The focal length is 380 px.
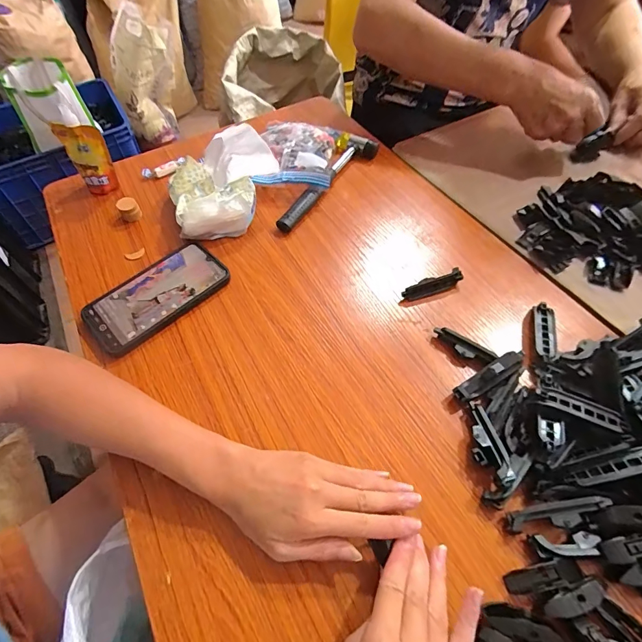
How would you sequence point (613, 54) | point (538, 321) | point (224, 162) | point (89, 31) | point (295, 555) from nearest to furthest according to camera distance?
point (295, 555)
point (538, 321)
point (224, 162)
point (613, 54)
point (89, 31)

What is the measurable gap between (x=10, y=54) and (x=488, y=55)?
1.754 metres

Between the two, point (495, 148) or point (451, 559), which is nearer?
point (451, 559)

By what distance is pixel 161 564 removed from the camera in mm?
296

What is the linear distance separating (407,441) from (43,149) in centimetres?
143.9

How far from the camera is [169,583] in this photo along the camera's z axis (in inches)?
11.43

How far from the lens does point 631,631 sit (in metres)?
0.288

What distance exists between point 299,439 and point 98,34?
7.339ft

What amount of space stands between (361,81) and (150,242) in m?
0.633

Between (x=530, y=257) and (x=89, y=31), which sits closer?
(x=530, y=257)

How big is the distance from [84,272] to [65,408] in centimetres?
24.8

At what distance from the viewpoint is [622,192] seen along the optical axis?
518 mm

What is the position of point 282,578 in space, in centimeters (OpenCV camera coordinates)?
(-3.1, 19.6, 29.8)

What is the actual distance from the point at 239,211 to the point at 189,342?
17.6 cm

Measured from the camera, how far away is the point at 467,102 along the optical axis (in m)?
0.809

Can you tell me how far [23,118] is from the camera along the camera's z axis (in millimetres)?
1104

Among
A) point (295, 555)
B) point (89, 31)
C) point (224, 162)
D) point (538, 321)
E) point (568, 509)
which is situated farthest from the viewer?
point (89, 31)

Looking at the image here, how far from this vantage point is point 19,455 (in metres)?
0.578

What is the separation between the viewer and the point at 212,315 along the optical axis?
431 mm

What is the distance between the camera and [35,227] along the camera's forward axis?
1.274m

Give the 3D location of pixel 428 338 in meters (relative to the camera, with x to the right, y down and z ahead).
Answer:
(0.111, 0.018, 0.421)

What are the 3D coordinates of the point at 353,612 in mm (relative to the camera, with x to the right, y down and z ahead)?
(22, 211, 289)

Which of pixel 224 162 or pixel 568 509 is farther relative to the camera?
pixel 224 162
